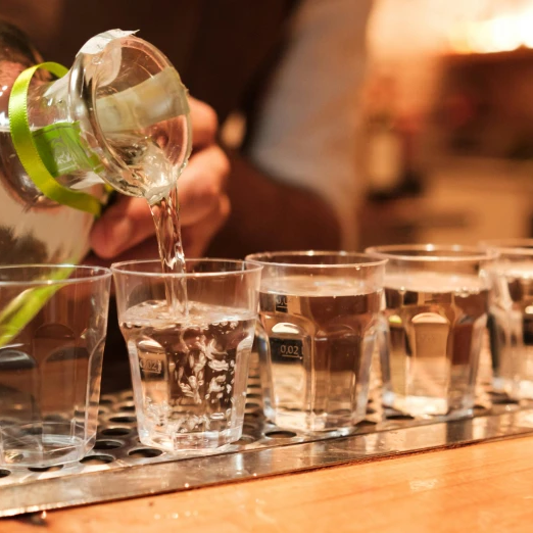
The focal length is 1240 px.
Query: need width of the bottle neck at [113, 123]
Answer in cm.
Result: 5.2 centimetres
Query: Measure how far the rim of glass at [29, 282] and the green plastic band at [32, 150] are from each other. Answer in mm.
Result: 42 millimetres
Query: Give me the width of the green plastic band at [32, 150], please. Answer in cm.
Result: 0.6 centimetres
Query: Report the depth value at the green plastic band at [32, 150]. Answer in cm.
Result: 38.0 centimetres
